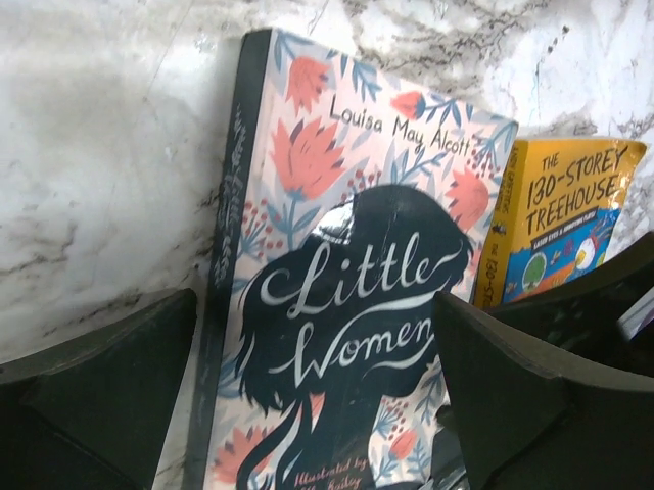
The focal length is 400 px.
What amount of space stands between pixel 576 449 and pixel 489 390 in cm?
3.3

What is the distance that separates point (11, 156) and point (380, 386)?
16.8cm

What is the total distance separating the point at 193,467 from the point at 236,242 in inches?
3.89

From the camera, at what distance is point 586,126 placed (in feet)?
0.999

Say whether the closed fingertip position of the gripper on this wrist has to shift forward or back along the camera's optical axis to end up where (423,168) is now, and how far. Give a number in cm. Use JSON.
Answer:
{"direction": "forward", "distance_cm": 1.9}

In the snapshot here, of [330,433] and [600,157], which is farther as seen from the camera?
[600,157]

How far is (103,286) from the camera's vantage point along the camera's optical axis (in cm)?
13.3

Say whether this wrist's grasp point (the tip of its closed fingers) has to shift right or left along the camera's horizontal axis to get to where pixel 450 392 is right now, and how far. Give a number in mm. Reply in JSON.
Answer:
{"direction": "right", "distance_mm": 45}

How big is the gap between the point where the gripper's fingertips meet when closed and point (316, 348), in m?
0.026

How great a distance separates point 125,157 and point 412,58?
0.436 feet

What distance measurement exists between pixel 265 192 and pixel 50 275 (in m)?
0.071

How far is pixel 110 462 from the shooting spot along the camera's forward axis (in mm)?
92

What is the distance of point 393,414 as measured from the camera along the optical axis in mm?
203

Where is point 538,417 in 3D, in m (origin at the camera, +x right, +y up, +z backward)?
(0.039, -0.032, -0.075)

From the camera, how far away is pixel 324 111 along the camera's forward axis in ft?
0.437

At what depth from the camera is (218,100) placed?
0.456 ft

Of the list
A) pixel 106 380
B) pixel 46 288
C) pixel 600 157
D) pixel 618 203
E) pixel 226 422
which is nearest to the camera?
pixel 106 380

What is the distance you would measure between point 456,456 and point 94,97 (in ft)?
1.136

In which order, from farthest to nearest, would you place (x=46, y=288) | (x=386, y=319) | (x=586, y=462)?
(x=386, y=319), (x=46, y=288), (x=586, y=462)

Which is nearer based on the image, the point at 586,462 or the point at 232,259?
the point at 586,462

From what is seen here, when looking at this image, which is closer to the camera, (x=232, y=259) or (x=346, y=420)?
(x=232, y=259)

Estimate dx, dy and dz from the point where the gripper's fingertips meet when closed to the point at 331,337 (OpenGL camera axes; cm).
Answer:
(0.7, -1.7, -1.7)

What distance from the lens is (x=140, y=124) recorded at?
0.127 meters

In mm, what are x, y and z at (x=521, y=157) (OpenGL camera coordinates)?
(110, 53, -229)

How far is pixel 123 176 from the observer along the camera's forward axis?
0.128 metres

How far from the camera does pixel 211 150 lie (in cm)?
14.2

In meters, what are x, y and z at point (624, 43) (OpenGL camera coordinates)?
(0.227, 0.159, -0.306)
